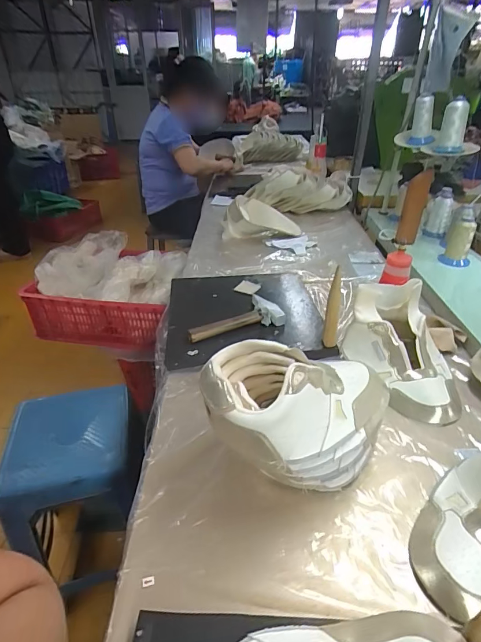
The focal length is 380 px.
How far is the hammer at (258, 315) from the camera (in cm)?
72.9
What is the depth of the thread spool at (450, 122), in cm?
87.5
